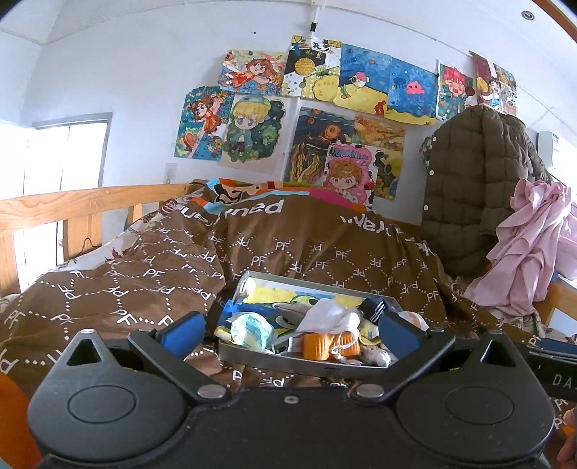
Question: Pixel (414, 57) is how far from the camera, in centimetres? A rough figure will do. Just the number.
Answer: 106

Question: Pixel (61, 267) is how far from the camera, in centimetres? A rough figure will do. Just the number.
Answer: 31

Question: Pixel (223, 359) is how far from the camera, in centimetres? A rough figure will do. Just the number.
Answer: 37

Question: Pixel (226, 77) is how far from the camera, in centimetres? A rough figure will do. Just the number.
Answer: 110

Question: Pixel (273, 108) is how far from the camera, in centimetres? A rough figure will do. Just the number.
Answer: 115

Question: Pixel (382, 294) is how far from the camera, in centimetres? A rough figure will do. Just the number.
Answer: 66

